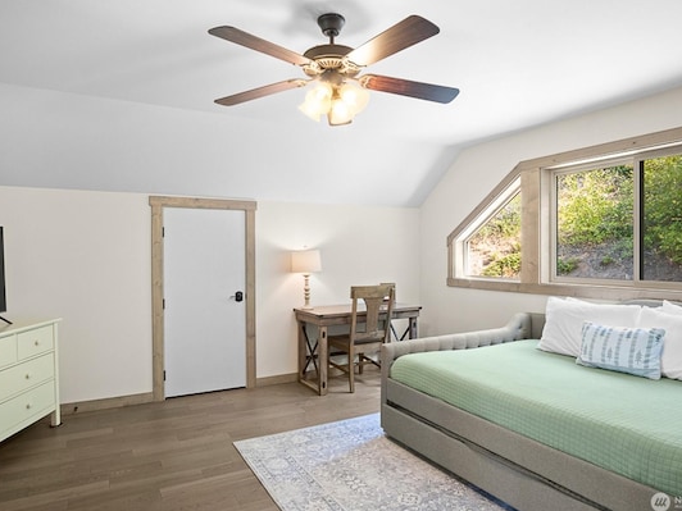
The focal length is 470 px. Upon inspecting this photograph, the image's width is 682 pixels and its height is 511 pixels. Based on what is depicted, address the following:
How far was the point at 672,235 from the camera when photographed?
11.2ft

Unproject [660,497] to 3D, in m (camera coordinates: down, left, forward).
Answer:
(0.91, -1.20, 1.78)

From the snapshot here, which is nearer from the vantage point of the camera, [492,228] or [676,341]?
[676,341]

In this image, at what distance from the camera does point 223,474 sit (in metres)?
2.78

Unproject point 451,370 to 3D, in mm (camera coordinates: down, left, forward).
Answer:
(714, -686, 2920)

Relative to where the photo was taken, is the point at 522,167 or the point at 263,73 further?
the point at 522,167

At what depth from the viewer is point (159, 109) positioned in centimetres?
347

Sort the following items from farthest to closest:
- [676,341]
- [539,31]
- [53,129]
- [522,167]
[522,167]
[53,129]
[676,341]
[539,31]

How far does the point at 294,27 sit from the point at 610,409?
2353mm

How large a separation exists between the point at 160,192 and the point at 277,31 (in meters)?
2.28

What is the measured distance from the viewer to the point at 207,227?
4.37 metres

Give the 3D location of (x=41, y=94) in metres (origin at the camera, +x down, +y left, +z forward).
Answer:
(-1.07, 1.99, 3.09)

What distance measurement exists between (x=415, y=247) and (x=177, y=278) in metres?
2.78

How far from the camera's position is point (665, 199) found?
345 cm

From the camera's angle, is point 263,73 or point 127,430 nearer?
point 263,73

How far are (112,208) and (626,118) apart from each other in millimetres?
4119

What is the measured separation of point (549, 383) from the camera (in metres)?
2.62

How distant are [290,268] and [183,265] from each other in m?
1.05

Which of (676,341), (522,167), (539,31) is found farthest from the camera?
(522,167)

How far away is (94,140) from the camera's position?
3.50 meters

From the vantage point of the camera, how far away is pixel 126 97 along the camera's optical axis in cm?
324

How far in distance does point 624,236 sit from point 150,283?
3965 millimetres

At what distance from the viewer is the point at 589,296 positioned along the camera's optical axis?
374 centimetres
